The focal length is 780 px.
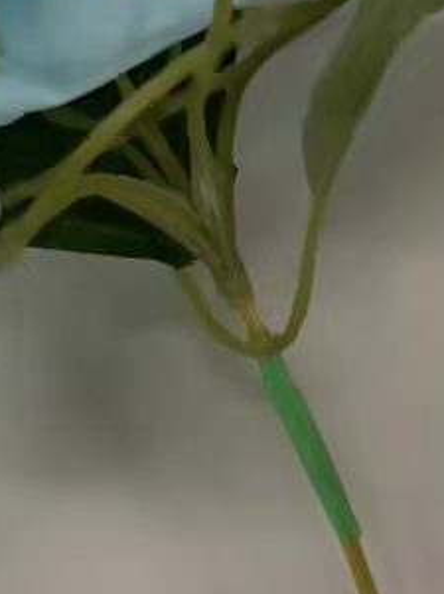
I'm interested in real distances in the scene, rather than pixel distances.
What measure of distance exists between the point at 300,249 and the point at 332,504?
0.05 meters

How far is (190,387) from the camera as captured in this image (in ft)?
0.47

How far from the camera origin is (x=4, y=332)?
0.14m

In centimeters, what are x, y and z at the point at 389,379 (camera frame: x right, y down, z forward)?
(3.2, 1.6, 14.7)

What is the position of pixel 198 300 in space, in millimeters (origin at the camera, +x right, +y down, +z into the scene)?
(-4, 1, 144)

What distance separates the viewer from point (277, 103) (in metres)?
0.14

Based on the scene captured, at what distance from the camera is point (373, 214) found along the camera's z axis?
145 millimetres

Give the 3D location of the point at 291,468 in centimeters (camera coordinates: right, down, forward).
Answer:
(1.3, 3.2, 14.7)

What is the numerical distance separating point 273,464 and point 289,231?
44 millimetres

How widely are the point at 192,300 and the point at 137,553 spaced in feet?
0.16

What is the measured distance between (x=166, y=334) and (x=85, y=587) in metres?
0.05

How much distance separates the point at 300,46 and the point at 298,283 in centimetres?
4.4

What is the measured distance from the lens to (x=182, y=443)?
0.14 m

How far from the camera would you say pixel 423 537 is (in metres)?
0.15

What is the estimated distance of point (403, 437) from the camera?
0.15 meters

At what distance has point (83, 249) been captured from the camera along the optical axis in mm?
136

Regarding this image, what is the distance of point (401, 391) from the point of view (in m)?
0.15

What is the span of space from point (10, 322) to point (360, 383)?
0.215 feet
